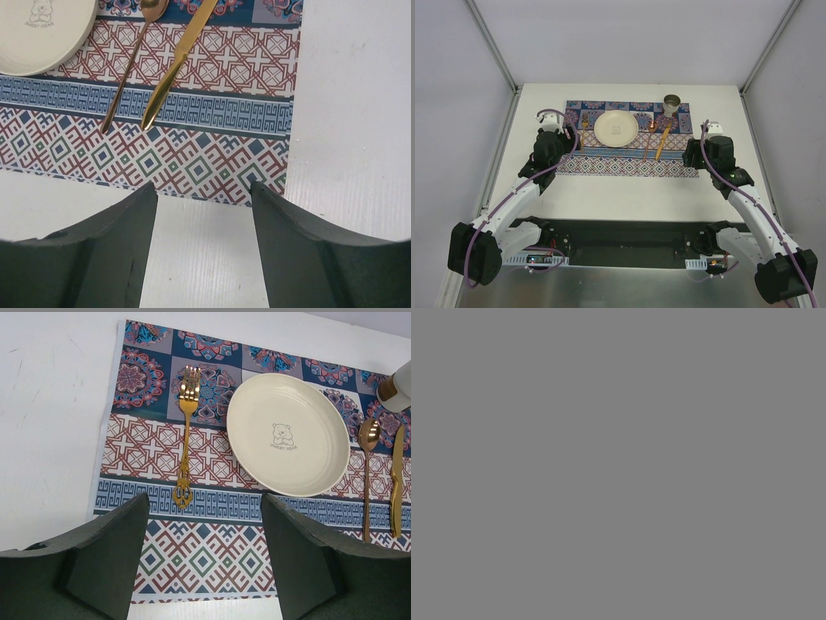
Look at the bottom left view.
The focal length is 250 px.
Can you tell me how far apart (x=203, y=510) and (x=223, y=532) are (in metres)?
0.04

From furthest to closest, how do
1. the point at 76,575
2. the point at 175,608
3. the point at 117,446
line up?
1. the point at 117,446
2. the point at 175,608
3. the point at 76,575

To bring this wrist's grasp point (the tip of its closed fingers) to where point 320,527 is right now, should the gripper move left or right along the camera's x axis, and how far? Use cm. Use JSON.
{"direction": "right", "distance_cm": 4.3}

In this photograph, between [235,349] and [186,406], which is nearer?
[186,406]

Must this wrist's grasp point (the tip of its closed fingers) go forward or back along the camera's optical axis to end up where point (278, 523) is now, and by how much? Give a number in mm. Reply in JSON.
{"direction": "back", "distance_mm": 34}

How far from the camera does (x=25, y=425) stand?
0.31 metres

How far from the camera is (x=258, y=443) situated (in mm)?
371

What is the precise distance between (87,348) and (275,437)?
0.31 metres

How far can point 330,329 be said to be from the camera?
510 mm

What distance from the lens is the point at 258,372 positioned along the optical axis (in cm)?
42.4

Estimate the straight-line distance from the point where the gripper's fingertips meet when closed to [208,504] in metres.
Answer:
0.18

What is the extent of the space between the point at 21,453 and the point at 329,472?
0.41 metres

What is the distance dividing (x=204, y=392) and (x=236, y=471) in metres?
0.13

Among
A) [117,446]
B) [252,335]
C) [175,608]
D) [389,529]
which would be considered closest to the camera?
[175,608]

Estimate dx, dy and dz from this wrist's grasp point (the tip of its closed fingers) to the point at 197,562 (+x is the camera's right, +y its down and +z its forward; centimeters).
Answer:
(-1.0, 9.3, 15.0)

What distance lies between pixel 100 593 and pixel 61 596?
23 mm

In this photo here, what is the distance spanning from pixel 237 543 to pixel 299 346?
0.38m

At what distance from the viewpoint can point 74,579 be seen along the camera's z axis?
2.69 inches

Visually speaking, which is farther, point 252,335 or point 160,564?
point 252,335

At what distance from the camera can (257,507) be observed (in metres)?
0.34

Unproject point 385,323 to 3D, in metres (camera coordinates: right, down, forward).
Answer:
(0.386, -0.317, 0.541)

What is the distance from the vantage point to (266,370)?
43.1cm

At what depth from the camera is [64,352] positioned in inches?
13.88

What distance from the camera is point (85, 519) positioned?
0.29 m

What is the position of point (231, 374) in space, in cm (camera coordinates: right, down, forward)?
(4.0, -15.5, 40.9)

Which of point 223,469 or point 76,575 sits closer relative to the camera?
point 76,575

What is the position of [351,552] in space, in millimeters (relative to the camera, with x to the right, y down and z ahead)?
(36, 21, 62)
